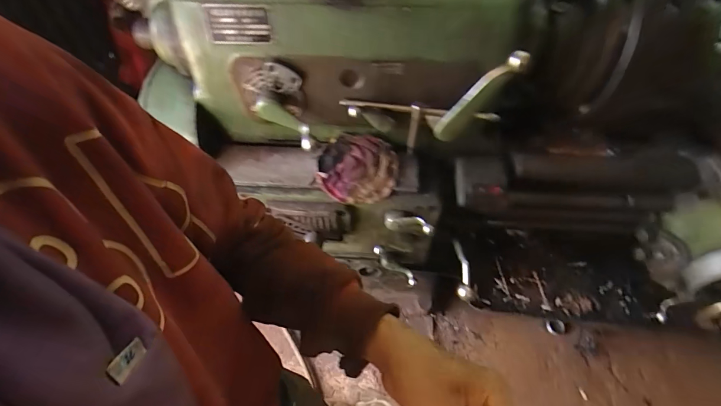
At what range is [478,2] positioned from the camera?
572 mm

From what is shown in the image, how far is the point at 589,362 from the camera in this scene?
3.950 ft

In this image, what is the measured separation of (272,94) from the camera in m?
0.680

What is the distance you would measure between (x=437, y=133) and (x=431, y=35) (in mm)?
194

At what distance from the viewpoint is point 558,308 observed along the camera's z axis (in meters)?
1.119

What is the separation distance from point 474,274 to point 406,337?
1.020m

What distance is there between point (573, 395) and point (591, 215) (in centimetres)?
70.1

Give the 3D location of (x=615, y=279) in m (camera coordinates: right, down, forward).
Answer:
(0.877, 0.261, 1.160)

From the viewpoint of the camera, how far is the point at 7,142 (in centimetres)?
15.0

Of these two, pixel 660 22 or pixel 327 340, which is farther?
pixel 660 22

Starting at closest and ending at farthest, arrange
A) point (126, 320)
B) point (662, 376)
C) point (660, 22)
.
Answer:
point (126, 320)
point (660, 22)
point (662, 376)

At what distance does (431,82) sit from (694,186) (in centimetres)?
66.2

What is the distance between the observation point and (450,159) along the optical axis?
32.74 inches

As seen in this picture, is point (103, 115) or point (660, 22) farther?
point (660, 22)

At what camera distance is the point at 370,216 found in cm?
82.1

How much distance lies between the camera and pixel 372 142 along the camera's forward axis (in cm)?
79.4

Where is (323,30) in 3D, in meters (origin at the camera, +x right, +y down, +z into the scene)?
(-0.068, -0.315, 0.617)

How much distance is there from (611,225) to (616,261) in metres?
0.330

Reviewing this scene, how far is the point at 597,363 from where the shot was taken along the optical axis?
1.200 m

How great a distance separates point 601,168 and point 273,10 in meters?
0.769

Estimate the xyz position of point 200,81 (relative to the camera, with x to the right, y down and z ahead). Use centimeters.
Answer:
(-32.3, -24.4, 68.1)

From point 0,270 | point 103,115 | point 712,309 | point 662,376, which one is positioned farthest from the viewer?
point 662,376

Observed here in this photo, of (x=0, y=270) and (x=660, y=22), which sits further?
(x=660, y=22)
